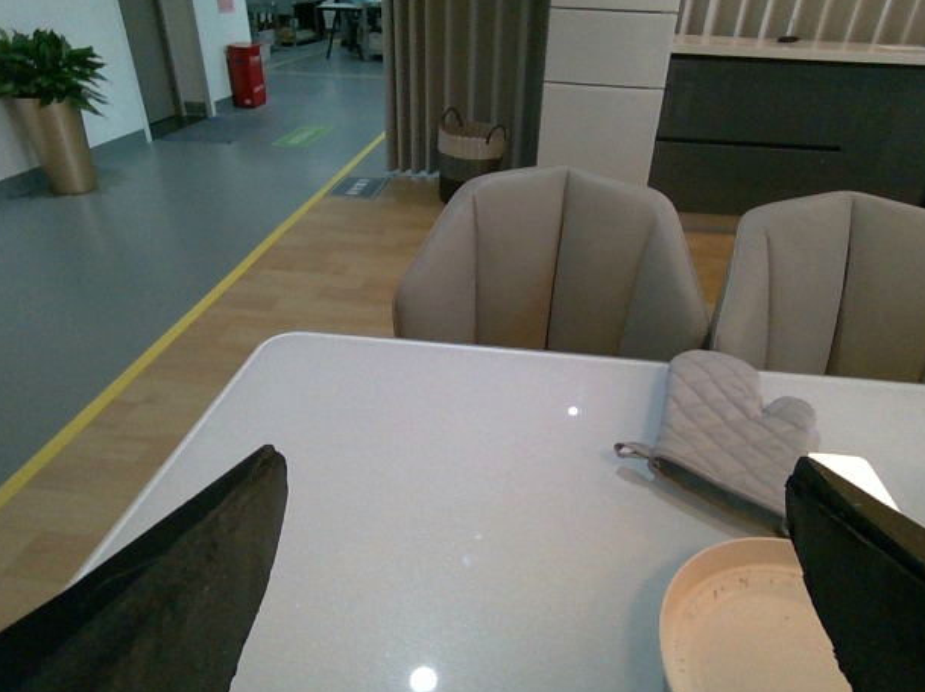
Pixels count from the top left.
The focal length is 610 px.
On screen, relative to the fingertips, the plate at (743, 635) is lower.
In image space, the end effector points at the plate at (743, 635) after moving down.
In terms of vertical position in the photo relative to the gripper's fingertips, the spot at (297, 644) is further down.
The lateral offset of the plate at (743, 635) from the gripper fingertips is 18.7 cm right.
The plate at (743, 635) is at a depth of 44.1 cm.
